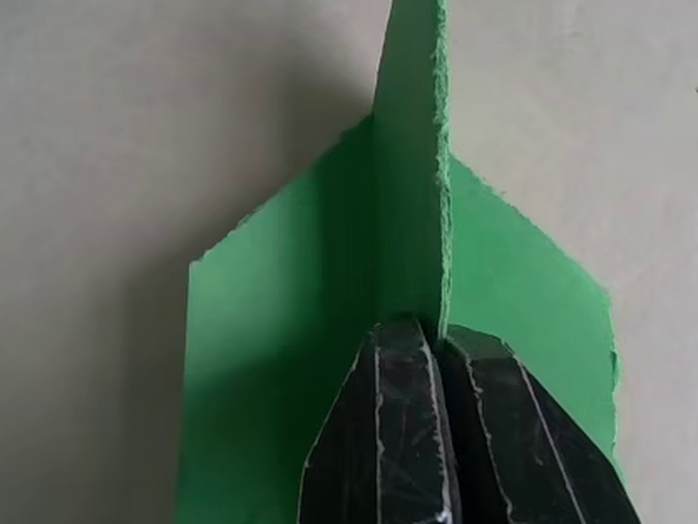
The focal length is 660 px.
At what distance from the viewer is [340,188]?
119 millimetres

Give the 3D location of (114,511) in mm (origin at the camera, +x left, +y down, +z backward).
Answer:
(43, 45, -122)

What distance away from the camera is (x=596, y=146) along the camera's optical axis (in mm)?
135

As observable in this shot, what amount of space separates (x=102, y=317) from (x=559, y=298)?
0.282 feet

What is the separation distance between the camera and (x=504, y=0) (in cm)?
13.8

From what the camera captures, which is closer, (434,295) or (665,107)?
(434,295)

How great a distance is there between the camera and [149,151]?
13.1cm

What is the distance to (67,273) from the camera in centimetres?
12.9

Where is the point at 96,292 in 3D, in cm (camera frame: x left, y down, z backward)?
(4.8, 0.6, -12.9)

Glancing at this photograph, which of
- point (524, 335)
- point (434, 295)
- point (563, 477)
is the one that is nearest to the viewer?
point (563, 477)

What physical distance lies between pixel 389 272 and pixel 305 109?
4.3 centimetres

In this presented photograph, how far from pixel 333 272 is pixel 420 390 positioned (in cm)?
4.7

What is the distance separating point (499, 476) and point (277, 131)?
0.295 ft

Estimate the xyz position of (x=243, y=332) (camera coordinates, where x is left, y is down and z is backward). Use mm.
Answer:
(17, 11, -108)

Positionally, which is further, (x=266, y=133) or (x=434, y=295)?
(x=266, y=133)

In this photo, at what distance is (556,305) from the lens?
11.7 cm

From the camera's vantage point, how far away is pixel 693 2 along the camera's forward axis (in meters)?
0.14

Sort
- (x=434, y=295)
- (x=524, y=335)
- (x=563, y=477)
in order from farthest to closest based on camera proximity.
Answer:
(x=524, y=335)
(x=434, y=295)
(x=563, y=477)

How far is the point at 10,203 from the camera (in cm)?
13.1

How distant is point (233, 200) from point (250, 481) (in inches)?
2.14

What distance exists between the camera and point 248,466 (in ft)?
0.34

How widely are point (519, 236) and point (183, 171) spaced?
0.217 ft
